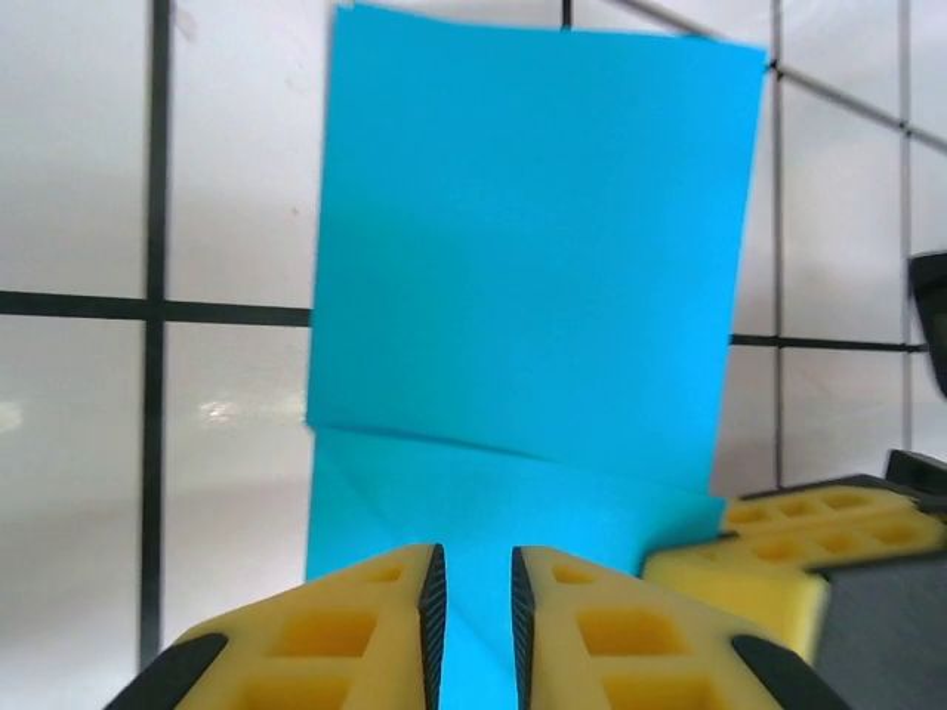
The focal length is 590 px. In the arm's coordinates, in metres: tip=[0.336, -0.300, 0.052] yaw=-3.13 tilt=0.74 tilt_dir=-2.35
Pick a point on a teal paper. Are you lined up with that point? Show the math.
Teal paper: at (530, 222)
Spot straight below the gripper: (371, 517)
Error right in the image ≈ 0.034 m
Error up in the image ≈ 0.068 m
Image right, in the arm's axes = (cos(yaw), sin(yaw)) = (cos(-3.13), sin(-3.13)) = (-1.000, -0.012)
Image up, in the arm's axes = (-sin(yaw), cos(yaw)) = (0.012, -1.000)
Move = error right * image right + error up * image up = 0.034 * (-1.000, -0.012) + 0.068 * (0.012, -1.000) = (-0.033, -0.068) m
Goal = tip + move = (0.336, -0.300) + (-0.033, -0.068) = (0.303, -0.368) m
Length of the move = sqrt((-0.033)^2 + (-0.068)^2) = 0.076 m
Lined up (within 0.02 m)? 0.076 >= 0.02, so no
